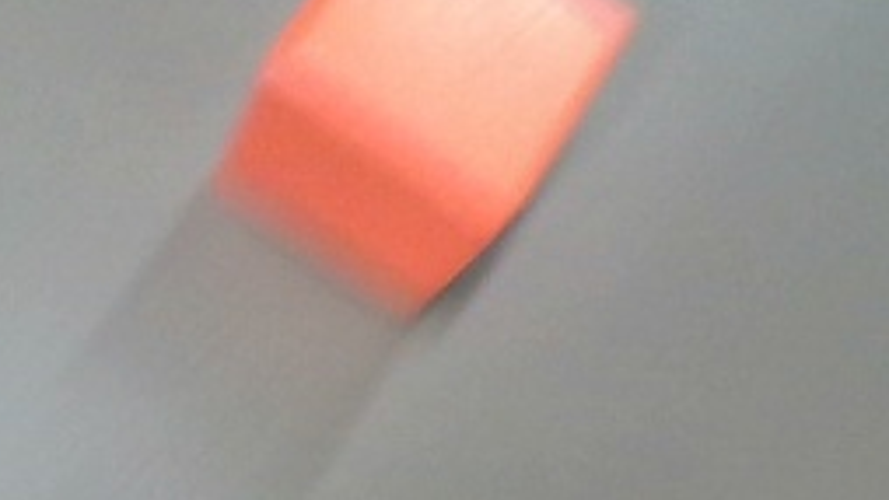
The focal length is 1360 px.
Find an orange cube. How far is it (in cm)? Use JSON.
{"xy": [425, 89], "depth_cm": 22.5}
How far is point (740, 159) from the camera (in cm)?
29.8
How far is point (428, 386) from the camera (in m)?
0.263
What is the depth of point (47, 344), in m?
0.244
